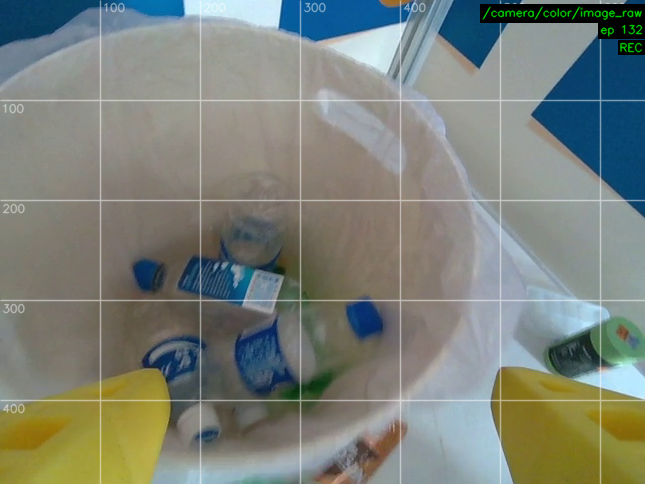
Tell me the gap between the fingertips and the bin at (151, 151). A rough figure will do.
276 mm.
